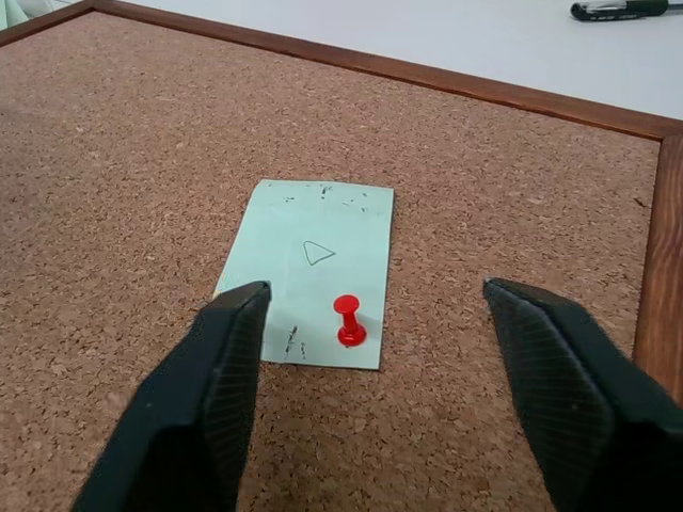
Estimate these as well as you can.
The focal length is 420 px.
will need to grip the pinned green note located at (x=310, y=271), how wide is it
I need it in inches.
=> 2.0 in
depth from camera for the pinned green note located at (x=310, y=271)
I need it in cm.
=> 13.0 cm
